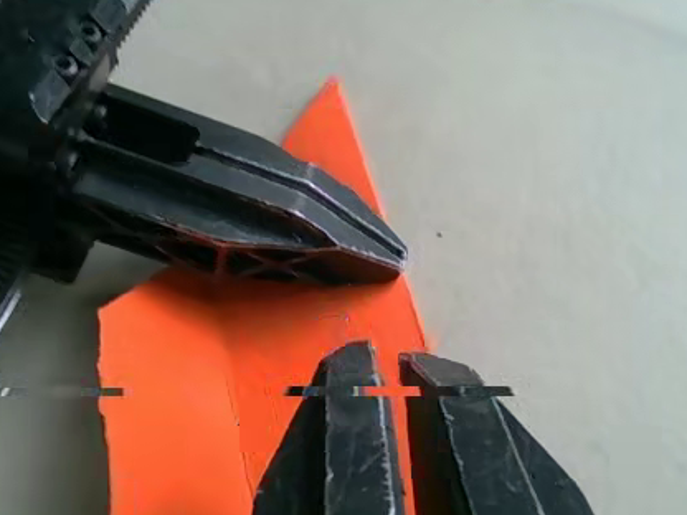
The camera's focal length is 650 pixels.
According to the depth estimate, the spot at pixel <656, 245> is 153 millimetres from the camera.
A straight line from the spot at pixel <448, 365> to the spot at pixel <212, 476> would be 65 millimetres long.
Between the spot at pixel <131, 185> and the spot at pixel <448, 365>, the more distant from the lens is the spot at pixel <131, 185>.
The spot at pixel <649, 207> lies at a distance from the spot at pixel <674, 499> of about 72 millimetres.
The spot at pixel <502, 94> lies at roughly 189 millimetres from the camera.
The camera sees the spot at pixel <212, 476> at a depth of 132 millimetres.
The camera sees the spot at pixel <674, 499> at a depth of 119 millimetres.
